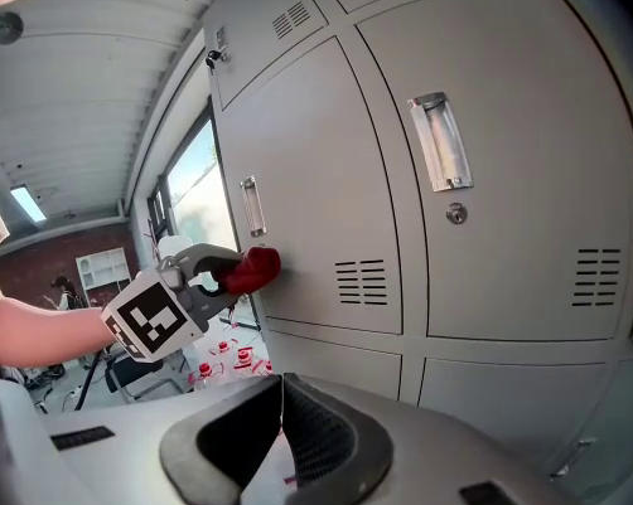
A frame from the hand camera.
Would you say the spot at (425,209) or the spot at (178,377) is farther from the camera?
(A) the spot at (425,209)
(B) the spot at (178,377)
(B) the spot at (178,377)

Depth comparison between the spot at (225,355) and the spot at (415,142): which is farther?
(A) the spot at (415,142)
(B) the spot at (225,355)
(B) the spot at (225,355)

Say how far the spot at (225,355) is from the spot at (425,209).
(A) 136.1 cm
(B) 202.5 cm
(A) 136.1 cm

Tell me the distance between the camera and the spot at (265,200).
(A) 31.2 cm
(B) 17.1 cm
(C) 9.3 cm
(A) 31.2 cm

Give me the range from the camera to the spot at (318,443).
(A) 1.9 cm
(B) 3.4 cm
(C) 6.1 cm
(C) 6.1 cm

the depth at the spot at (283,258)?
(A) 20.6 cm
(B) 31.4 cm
(B) 31.4 cm

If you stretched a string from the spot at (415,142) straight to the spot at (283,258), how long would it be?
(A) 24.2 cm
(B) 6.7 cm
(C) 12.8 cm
(A) 24.2 cm

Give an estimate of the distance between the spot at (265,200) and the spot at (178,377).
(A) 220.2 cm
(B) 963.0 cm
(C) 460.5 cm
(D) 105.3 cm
(A) 220.2 cm

